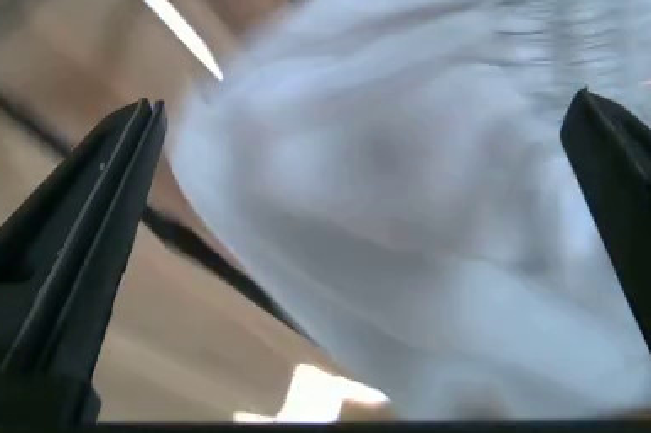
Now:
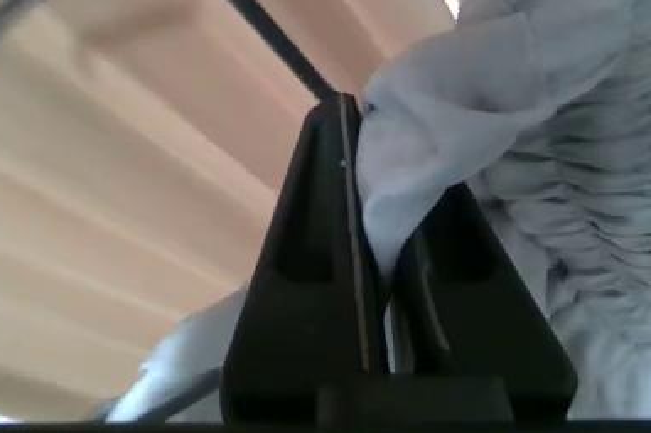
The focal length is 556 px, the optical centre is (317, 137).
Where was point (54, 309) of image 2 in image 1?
out of view
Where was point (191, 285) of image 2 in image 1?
out of view
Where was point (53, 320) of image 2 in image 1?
out of view
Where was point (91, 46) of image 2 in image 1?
out of view
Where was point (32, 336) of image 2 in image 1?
out of view
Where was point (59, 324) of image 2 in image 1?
out of view
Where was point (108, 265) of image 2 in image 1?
out of view
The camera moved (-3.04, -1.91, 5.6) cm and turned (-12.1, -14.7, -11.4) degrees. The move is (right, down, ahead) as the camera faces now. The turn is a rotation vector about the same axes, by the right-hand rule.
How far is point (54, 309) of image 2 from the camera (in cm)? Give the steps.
In image 1: out of view, so can't triangulate
Depth ≈ 114.4 cm
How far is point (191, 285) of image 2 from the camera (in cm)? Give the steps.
In image 1: out of view, so can't triangulate
Depth ≈ 117.1 cm
